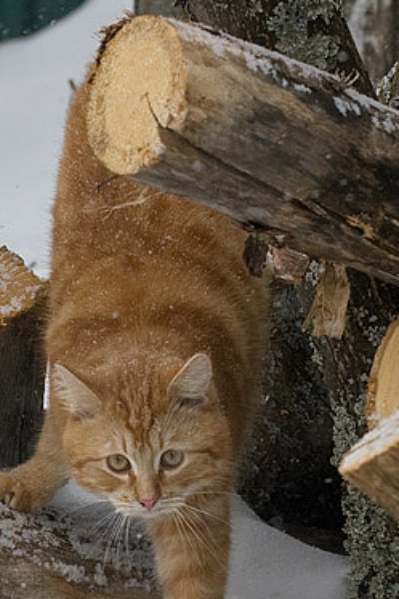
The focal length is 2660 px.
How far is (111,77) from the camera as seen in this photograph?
173 inches

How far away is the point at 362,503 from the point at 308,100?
187cm

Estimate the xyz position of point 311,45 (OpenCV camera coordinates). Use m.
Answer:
(0.24, -0.54, 5.65)

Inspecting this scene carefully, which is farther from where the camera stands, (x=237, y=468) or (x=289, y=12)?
(x=237, y=468)

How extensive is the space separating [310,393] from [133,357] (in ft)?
4.40

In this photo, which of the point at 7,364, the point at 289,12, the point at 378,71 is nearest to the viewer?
the point at 289,12

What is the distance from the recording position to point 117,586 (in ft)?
20.8

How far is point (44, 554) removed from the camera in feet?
19.9

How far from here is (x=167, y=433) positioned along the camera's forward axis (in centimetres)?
632

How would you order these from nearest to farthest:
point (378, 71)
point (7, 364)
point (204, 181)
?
point (204, 181)
point (7, 364)
point (378, 71)

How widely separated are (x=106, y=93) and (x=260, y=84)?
0.27 meters

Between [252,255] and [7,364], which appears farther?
[7,364]

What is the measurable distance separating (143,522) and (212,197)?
2548 millimetres

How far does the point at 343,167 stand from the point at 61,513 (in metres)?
2.27

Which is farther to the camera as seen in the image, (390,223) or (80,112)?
(80,112)

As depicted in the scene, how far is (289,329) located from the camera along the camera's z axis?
7.58m

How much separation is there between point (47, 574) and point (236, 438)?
39.7 inches

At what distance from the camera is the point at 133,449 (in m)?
6.32

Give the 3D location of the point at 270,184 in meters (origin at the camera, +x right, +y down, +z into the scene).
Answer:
(0.12, -0.19, 4.43)

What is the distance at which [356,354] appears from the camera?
18.9 ft

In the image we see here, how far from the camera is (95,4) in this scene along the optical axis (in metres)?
15.9

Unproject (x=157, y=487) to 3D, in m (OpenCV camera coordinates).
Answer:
(-0.10, 0.45, 6.31)

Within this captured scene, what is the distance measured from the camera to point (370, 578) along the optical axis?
6240mm
